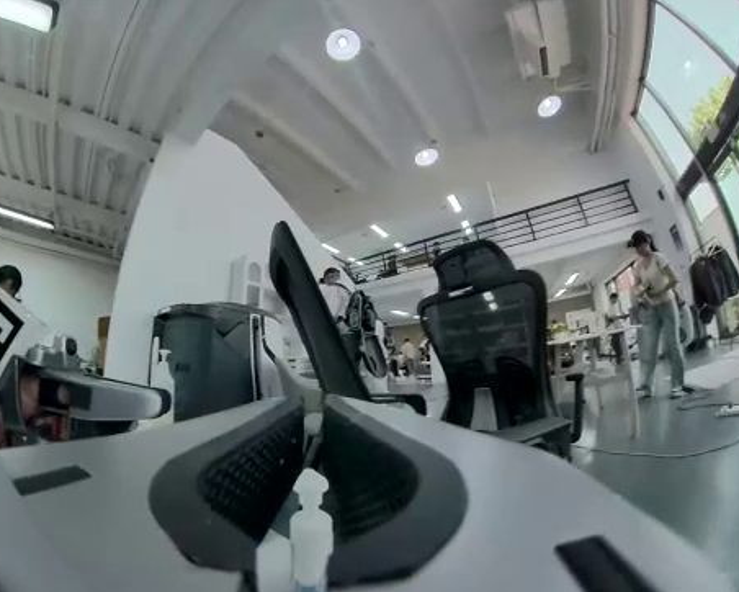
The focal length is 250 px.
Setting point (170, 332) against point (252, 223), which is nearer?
point (170, 332)

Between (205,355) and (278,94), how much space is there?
5.510 m

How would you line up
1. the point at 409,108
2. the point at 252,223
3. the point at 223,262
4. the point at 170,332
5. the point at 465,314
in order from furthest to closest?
the point at 409,108
the point at 252,223
the point at 223,262
the point at 170,332
the point at 465,314

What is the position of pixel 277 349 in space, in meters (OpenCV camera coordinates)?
(-0.541, 0.325, 1.392)

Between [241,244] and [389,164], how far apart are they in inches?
204.62

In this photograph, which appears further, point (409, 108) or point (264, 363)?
point (409, 108)

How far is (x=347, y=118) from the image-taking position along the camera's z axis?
488.7 centimetres

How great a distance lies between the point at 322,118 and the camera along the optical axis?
479.3 centimetres

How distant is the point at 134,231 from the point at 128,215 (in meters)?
2.205

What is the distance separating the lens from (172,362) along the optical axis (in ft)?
3.283

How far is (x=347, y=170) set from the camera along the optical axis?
6.387m

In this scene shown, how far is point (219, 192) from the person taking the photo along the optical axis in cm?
236.0

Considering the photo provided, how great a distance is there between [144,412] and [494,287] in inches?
35.45

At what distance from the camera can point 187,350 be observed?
1.005 metres

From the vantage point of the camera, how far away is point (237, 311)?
3.846 feet

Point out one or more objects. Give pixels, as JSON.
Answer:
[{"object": "clear bottle", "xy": [309, 535]}]

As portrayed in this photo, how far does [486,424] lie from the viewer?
0.820 m

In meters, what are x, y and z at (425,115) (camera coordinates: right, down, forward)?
(1.437, -4.030, 4.884)
